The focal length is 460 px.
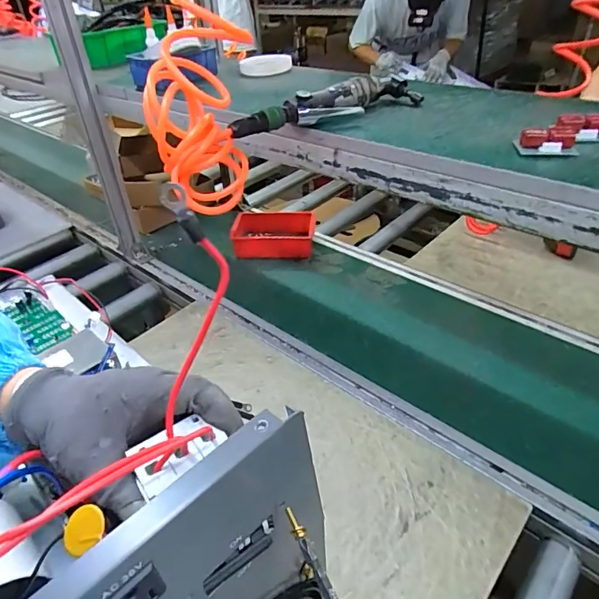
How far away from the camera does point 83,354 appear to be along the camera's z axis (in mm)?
372

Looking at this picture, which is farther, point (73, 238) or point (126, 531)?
point (73, 238)

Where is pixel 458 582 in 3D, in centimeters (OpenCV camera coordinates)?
(18.0, 32.2, 52.8)

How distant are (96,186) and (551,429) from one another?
1.295 meters

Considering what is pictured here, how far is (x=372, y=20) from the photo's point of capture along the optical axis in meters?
2.064

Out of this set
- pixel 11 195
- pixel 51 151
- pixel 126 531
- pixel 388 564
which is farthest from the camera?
pixel 51 151

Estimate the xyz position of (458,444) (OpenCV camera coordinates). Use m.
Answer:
(0.228, 0.209, 0.666)

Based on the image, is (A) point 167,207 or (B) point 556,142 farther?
(A) point 167,207

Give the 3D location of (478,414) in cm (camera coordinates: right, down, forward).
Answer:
(27.3, 17.5, 70.8)

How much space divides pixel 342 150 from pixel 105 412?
1.409 feet

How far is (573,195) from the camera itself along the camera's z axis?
1.407 ft

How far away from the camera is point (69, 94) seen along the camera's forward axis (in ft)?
3.028

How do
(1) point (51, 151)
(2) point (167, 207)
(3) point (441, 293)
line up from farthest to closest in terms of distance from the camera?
1. (1) point (51, 151)
2. (2) point (167, 207)
3. (3) point (441, 293)

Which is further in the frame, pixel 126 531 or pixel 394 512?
pixel 394 512

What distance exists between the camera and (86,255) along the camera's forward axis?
1182 millimetres

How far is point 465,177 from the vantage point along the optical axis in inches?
19.05

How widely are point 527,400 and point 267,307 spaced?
0.489 m

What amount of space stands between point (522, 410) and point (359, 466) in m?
0.271

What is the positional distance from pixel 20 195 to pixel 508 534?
1514mm

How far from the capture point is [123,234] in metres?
1.065

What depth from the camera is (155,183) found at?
1.114 metres

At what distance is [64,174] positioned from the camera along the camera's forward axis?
1.531 m

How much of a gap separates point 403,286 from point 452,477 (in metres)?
0.430
